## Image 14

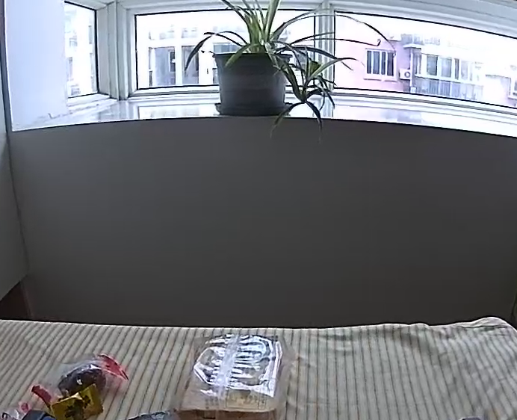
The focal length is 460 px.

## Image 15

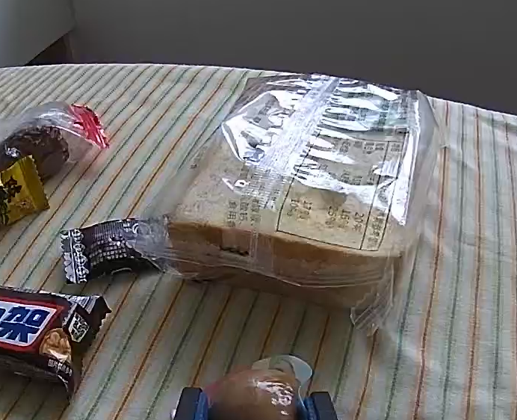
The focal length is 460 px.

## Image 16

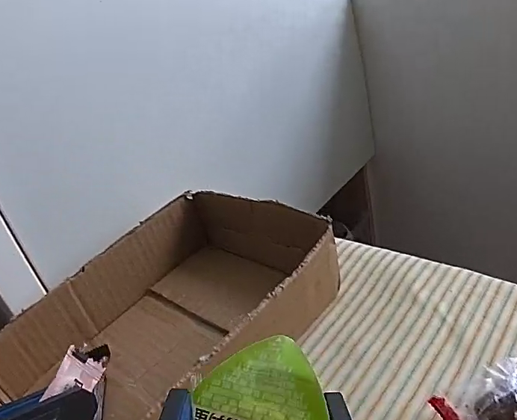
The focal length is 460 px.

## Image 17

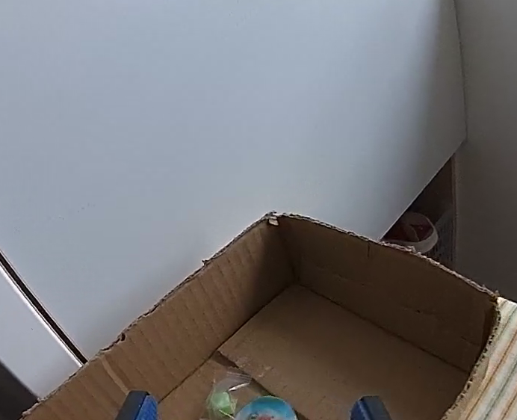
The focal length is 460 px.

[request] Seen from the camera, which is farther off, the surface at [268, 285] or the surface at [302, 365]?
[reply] The surface at [268, 285]
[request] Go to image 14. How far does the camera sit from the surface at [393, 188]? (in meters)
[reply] 0.862 metres
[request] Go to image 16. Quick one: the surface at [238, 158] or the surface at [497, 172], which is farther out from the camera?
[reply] The surface at [497, 172]
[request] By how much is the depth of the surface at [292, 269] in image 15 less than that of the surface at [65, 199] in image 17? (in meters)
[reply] 0.117 metres
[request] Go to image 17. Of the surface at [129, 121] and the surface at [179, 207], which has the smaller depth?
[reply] The surface at [129, 121]
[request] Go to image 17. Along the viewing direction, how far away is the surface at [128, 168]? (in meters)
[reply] 0.286 metres
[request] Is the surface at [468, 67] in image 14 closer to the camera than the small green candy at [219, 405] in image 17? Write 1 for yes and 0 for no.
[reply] 0
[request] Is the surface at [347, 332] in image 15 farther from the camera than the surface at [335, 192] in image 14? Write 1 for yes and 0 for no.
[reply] 0
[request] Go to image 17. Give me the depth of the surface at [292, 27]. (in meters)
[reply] 0.361 metres
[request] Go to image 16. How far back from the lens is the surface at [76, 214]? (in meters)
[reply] 0.405 metres
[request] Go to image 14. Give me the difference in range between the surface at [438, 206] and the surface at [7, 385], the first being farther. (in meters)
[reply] 0.485 metres
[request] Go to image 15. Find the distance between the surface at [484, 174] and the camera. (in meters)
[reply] 0.211 metres
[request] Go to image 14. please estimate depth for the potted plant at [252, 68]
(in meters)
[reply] 0.818 metres
